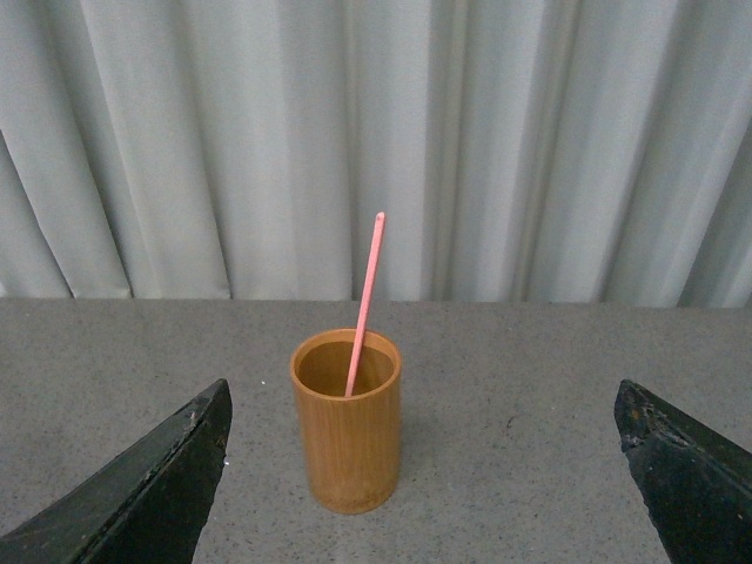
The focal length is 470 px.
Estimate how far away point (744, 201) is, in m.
0.607
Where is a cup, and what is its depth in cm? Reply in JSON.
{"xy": [350, 434], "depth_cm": 33.0}
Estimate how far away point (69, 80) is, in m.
0.541
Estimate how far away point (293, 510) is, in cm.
38.1
